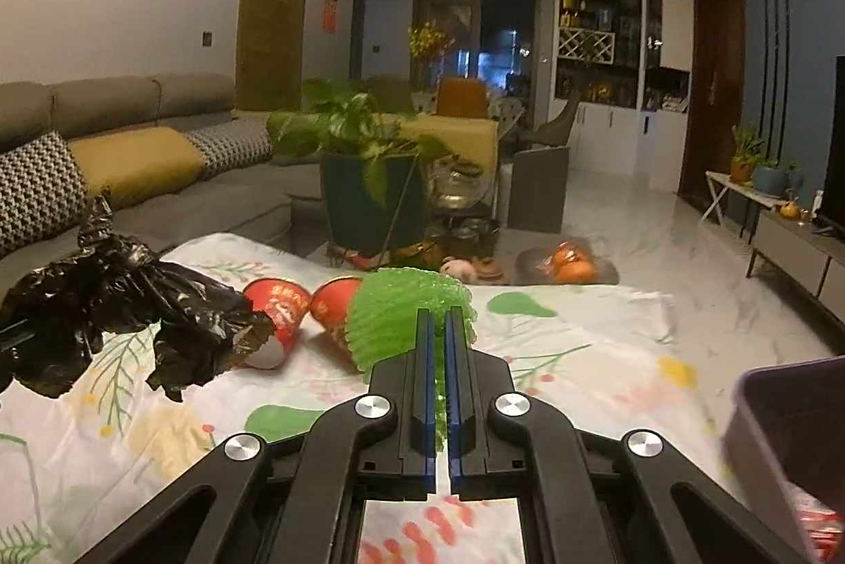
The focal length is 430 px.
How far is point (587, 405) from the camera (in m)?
0.296
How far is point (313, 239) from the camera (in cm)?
153.1
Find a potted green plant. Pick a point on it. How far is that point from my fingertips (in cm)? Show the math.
Where the fingertips would meet: pixel (439, 338), depth: about 12.9 cm
Potted green plant: pixel (373, 172), depth: about 51.3 cm
Forward = object depth - fingertip depth = 51.3 - 12.9 = 38.4 cm
Right of the fingertips: about -7.7 cm
Down from the fingertips: about -9.6 cm
Straight-line distance = sqrt(forward^2 + right^2 + down^2) = sqrt(38.4^2 + (-7.7)^2 + (-9.6)^2) = 40.3 cm
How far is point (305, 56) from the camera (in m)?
3.356
